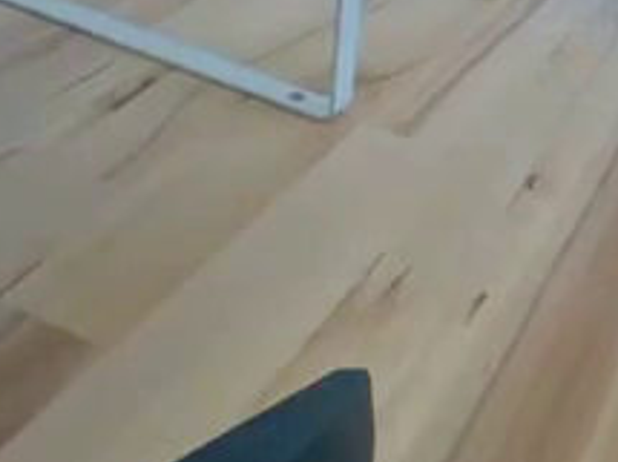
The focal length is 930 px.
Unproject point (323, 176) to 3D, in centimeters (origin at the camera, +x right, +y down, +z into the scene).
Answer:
(0.7, -2.0, 35.3)

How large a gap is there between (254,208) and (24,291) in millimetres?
76

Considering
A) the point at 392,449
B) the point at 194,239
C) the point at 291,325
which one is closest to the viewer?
the point at 392,449

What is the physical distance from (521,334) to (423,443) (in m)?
0.06

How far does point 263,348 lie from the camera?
0.928 ft

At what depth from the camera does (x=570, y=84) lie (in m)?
0.42

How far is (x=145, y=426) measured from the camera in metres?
0.26

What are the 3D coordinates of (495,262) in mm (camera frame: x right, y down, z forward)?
(64, 11, 317)

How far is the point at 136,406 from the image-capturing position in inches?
10.48

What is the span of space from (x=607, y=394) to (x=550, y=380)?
1.8cm

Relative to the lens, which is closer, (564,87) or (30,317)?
(30,317)

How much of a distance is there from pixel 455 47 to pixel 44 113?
179 mm

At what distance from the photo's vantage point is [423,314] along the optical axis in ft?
0.97

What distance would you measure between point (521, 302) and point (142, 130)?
0.516 ft

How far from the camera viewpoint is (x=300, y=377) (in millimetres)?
275

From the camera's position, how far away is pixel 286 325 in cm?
29.1

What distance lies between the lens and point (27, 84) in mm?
392

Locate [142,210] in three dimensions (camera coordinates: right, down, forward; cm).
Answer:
(-5.2, -0.6, 33.2)

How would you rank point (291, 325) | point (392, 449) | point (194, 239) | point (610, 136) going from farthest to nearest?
1. point (610, 136)
2. point (194, 239)
3. point (291, 325)
4. point (392, 449)

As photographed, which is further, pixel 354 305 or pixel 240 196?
pixel 240 196

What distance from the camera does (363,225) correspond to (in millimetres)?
330

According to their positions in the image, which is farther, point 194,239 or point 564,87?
point 564,87

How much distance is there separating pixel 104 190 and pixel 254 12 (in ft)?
0.49
